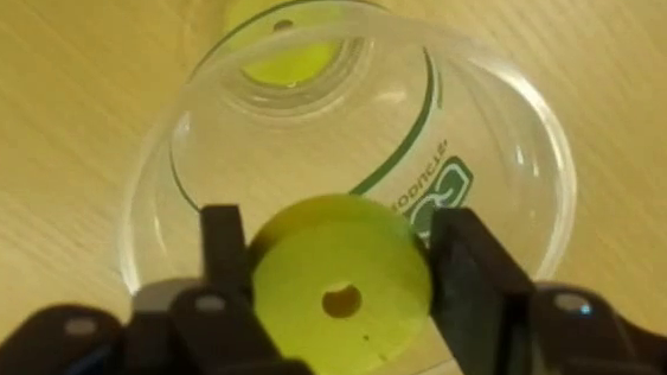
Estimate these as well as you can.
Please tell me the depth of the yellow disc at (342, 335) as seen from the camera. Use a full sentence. The distance between the lens and the yellow disc at (342, 335) is 16.9 centimetres.
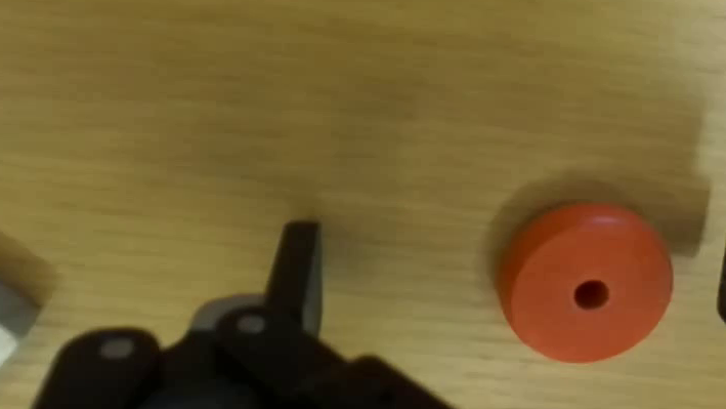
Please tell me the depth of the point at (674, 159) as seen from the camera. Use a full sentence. The distance between the lens and the point at (674, 159) is 16.2 centimetres.
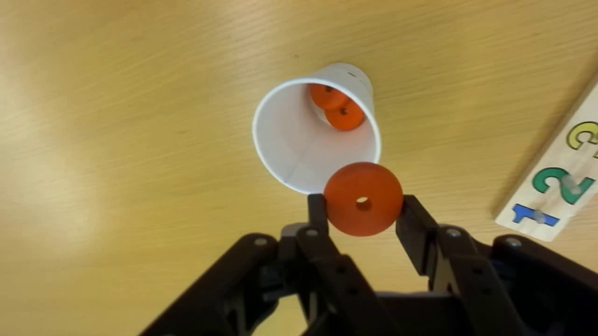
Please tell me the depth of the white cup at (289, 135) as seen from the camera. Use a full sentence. The distance between the lens and the white cup at (289, 135) is 28.5 centimetres.
